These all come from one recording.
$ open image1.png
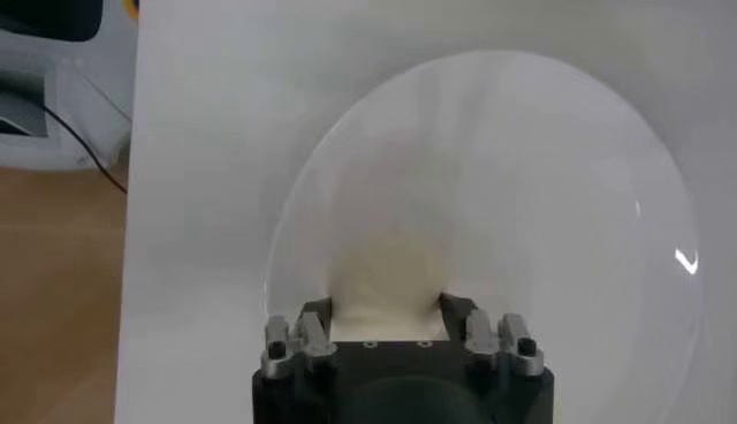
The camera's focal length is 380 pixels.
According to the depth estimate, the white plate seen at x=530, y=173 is twenty-seven centimetres from the camera.
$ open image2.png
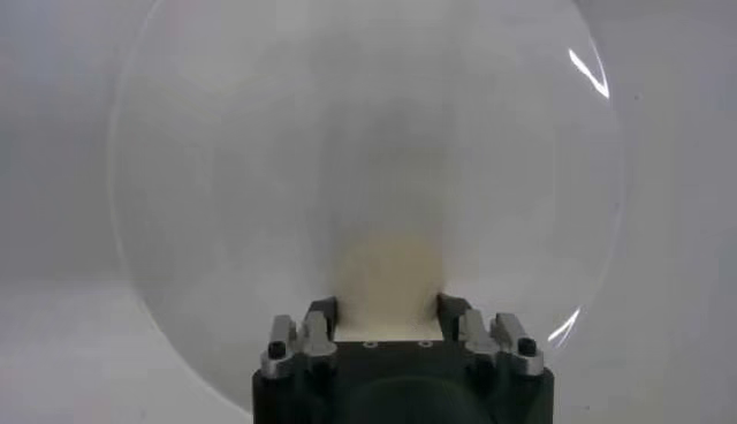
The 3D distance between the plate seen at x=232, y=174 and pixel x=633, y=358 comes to thirty-five centimetres.
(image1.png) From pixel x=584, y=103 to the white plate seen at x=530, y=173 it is six centimetres.
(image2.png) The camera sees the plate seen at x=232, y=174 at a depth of twenty-one centimetres.
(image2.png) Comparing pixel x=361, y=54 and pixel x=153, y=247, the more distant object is pixel x=361, y=54.
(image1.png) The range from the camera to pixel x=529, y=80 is twenty-five centimetres.
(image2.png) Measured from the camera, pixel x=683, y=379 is thirty-four centimetres away.
